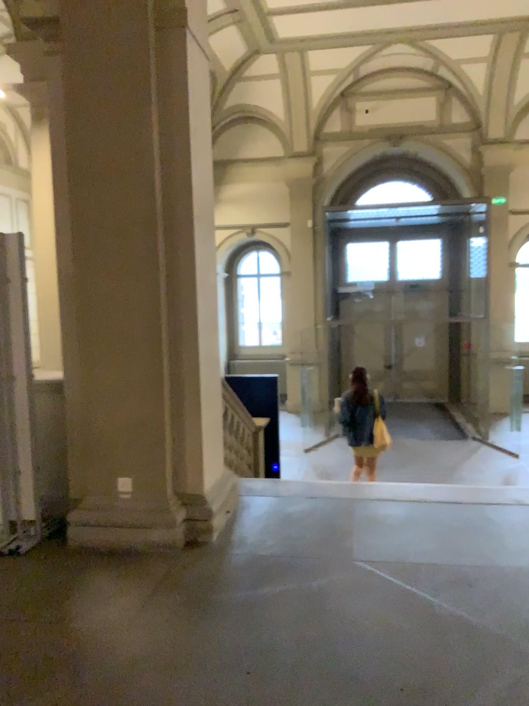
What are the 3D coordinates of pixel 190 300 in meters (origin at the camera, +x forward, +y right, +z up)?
(3.62, -0.46, 0.31)

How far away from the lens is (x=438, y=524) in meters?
3.87

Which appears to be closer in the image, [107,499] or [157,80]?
[157,80]

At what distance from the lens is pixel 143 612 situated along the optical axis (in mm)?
2842

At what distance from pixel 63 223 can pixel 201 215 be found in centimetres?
88

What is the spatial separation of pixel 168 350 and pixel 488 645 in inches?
88.9

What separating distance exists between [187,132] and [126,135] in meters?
0.36

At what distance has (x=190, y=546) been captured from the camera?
360 cm

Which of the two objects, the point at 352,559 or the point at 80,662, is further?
the point at 352,559

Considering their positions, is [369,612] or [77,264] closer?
[369,612]

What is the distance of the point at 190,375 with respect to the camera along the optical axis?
12.0ft

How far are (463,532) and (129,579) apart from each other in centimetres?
206

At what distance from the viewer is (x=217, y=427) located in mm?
3900

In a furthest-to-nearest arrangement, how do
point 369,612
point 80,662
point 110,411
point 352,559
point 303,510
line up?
point 303,510 → point 110,411 → point 352,559 → point 369,612 → point 80,662

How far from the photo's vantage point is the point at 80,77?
3.49 m

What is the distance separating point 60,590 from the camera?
10.1 feet

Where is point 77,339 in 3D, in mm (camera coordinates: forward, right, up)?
(3703, -1182, 73)

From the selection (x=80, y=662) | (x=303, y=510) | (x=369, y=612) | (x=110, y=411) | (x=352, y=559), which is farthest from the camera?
(x=303, y=510)

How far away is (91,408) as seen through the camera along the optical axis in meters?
3.68

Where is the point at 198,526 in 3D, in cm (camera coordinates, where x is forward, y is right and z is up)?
(366, -42, -109)

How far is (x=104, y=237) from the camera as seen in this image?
354 cm

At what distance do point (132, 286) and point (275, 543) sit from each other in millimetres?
1781

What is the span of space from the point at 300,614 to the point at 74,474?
5.91 feet
